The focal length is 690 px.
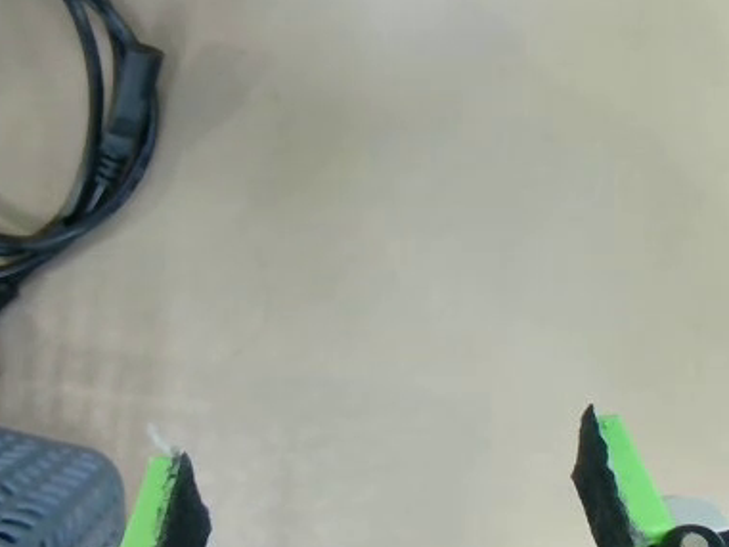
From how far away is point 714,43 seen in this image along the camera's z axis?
289 millimetres

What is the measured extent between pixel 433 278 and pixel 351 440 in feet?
0.265

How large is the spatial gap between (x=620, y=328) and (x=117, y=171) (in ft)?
0.760

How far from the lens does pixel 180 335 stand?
0.988 ft

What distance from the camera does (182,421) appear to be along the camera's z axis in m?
0.304

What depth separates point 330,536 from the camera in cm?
30.6

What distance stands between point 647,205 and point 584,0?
0.098 m

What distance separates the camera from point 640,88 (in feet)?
0.954

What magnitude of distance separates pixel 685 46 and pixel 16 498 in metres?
0.346

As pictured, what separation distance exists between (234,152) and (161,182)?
0.035 metres

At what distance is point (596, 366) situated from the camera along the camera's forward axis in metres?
0.299

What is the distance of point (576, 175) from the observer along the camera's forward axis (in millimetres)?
294

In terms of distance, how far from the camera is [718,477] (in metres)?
0.302

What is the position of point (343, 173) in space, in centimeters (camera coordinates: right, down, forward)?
(-0.9, -4.3, 29.6)

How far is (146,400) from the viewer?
0.996 ft

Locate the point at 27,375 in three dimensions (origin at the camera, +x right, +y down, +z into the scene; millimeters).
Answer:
(-162, 48, 304)

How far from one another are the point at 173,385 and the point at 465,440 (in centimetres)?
13.4

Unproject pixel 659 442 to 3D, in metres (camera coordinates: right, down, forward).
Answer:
(0.138, 0.080, 0.301)
